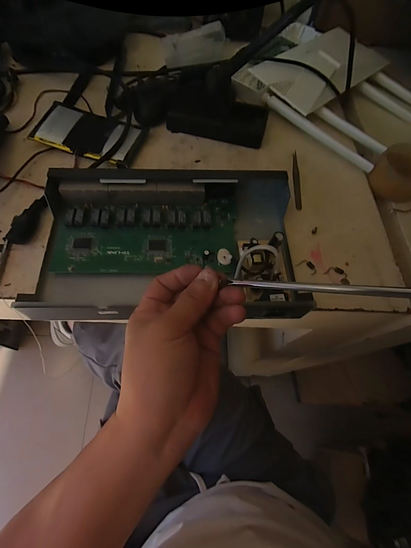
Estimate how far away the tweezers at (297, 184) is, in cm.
38.1
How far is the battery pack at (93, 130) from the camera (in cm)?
39.3
